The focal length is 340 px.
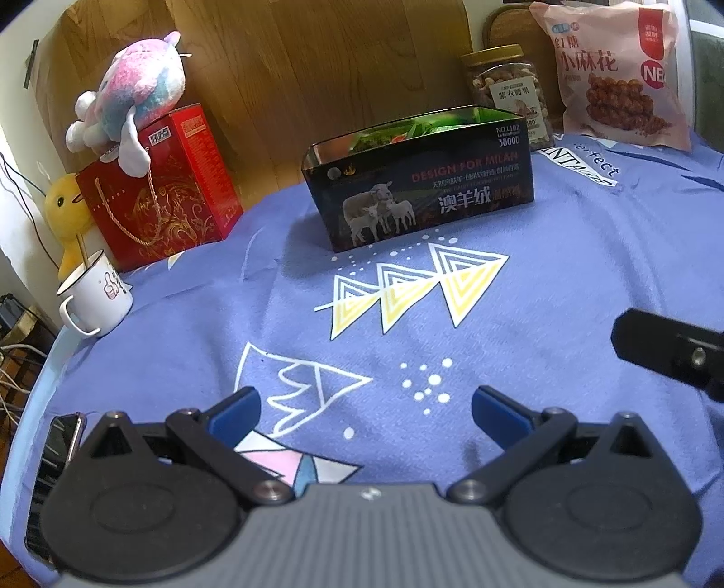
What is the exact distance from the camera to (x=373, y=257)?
27.9 centimetres

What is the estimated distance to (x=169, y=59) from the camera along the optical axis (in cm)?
28.7

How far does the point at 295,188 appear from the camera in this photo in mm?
467

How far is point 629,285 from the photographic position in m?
0.178

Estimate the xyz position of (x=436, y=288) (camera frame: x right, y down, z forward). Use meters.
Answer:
(0.046, -0.016, 0.232)

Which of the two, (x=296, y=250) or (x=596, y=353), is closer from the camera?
(x=596, y=353)

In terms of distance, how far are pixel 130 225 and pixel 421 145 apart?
0.418 meters

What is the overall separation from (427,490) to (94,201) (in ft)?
1.805

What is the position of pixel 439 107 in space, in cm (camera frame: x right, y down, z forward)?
(10.4, -31.0, 43.8)

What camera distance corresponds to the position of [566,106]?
0.389 m

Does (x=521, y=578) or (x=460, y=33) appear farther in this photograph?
(x=460, y=33)

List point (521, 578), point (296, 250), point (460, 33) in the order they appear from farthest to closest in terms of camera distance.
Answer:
point (460, 33), point (296, 250), point (521, 578)

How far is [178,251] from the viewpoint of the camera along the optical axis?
42.9 cm

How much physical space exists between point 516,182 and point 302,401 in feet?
0.838

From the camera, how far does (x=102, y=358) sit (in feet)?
0.955

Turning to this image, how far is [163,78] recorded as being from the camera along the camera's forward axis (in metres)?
0.285

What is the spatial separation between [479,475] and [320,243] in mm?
285
